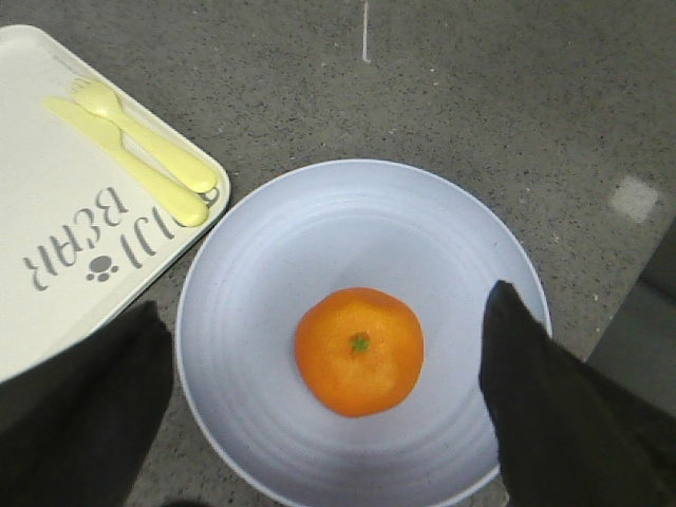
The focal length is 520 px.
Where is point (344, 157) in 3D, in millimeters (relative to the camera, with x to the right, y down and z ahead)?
(5, -56, 401)

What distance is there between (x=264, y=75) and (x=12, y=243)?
22.7 cm

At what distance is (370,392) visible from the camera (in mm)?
270

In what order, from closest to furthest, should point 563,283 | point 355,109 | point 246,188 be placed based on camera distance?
point 563,283 < point 246,188 < point 355,109

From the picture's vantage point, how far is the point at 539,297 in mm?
319

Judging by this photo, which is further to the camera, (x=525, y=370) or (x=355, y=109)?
(x=355, y=109)

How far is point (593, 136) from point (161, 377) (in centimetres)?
40.3

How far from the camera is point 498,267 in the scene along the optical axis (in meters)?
0.34

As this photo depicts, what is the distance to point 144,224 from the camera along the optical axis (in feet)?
1.20

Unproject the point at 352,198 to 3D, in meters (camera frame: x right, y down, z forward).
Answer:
(0.010, -0.023, 0.368)

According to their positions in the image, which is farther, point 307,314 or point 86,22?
point 86,22

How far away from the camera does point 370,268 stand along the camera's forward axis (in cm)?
35.8

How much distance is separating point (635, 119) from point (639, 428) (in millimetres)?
416

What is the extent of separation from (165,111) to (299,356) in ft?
0.80

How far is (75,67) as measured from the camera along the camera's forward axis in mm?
425

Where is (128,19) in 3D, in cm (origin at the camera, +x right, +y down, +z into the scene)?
(-18.7, -18.7, 46.3)

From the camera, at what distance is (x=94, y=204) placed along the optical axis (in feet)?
1.23

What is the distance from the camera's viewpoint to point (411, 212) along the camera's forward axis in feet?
1.20

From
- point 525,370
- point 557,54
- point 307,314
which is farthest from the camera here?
point 557,54

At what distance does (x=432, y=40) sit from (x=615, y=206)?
0.20 metres

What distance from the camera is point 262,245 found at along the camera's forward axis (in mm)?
353

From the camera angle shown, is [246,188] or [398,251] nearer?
[398,251]

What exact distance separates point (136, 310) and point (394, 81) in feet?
1.22
